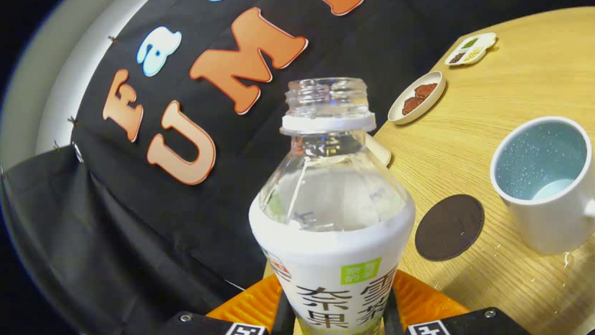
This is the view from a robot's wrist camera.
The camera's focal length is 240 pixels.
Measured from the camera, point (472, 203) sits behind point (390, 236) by 151 millimeters.
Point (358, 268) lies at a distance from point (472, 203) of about 239 millimeters.
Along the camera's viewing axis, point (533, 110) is 198 millimeters out.
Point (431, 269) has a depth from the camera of 214 millimeters.
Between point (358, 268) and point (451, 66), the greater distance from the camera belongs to point (451, 66).
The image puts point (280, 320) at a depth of 87 millimeters.
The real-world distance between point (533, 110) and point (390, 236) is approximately 348 millimeters.
